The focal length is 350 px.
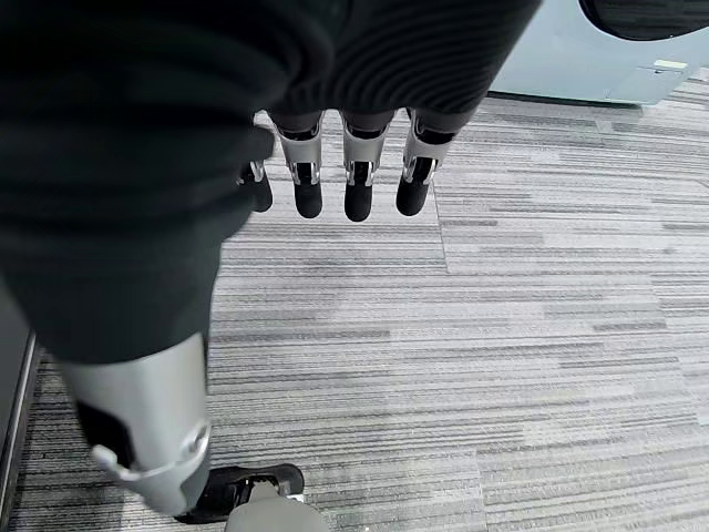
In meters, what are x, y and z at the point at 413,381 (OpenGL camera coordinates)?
(0.128, -0.167, -0.584)

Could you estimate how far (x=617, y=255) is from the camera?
2.350 ft

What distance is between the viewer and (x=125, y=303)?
0.187 feet

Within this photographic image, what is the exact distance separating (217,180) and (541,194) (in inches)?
33.12

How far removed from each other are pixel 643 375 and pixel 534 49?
0.66 meters

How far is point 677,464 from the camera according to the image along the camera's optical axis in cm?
58.3

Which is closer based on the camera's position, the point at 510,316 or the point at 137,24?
the point at 137,24

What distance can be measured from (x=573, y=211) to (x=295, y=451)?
2.391ft

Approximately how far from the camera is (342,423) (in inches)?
21.67

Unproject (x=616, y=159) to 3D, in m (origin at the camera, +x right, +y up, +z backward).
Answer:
(0.647, 0.286, -0.807)

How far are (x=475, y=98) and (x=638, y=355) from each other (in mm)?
789

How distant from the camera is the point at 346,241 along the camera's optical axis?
66.0 cm

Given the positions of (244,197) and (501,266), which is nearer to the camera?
(244,197)

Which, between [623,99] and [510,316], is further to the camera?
[623,99]

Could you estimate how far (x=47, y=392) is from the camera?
52.3cm

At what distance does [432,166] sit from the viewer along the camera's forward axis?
0.480ft

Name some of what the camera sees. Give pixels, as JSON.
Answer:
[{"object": "striped floor", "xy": [531, 366]}]

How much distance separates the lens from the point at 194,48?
48 mm
